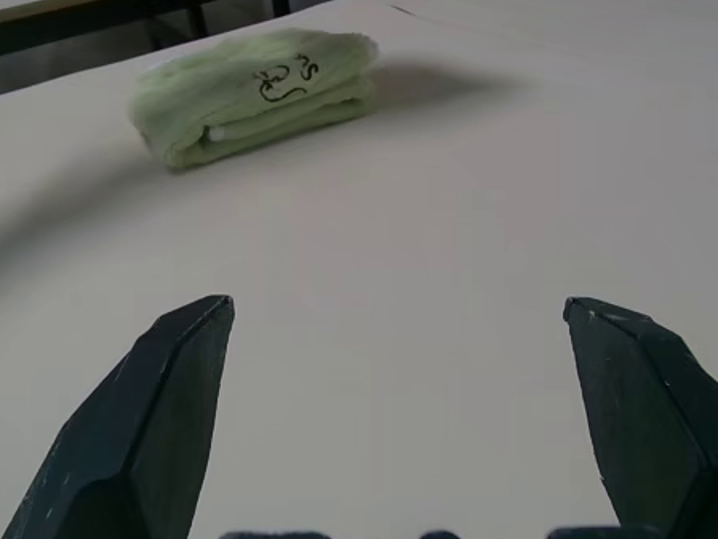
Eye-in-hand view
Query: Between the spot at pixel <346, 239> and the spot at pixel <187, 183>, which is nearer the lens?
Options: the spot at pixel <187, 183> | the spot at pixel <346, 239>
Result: the spot at pixel <346, 239>
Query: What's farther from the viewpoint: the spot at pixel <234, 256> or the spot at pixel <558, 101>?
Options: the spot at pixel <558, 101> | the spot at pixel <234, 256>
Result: the spot at pixel <558, 101>
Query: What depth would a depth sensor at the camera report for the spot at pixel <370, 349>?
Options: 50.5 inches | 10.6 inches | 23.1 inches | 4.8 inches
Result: 10.6 inches
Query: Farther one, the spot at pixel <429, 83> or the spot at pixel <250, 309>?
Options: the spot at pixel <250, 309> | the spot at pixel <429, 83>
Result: the spot at pixel <429, 83>
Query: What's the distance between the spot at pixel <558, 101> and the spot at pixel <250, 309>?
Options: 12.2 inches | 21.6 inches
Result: 12.2 inches
